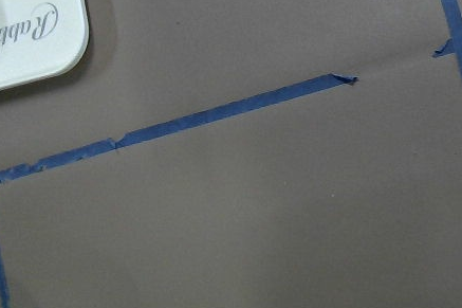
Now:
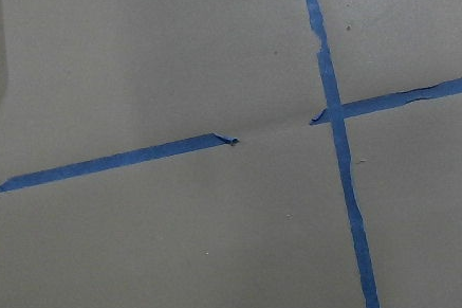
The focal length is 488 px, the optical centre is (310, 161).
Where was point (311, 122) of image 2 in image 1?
[434, 54]
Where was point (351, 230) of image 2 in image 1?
out of view
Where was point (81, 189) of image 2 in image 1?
[200, 140]
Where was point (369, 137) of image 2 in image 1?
out of view
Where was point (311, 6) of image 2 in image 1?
out of view
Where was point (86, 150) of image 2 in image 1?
[201, 100]
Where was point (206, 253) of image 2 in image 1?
[332, 196]
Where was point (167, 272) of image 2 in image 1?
[293, 217]
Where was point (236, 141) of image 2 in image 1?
[356, 80]
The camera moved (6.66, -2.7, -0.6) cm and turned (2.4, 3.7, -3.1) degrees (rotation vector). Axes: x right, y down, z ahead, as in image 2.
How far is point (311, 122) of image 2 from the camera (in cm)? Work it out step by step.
Same point in image 1: (434, 54)
Lens distortion: small
With the camera's turn undone = (434, 54) rotated by (-2.4, -3.7, 3.1) degrees = (405, 82)
Parallax in x = 405 - 311 = 94 px
Pixels from centre = 405 - 310 = 95 px
Depth = (focal length · move right - pixels from centre · move ahead) / parallax = (488 · 6.66 - 95 · (-0.6)) / 94 = (3250.08 - (-57)) / 94 = 3307.08 / 94 = 35.2 cm
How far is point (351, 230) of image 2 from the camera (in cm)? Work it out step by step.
Same point in image 1: out of view, so can't triangulate
Estimated depth ≈ 34.3 cm
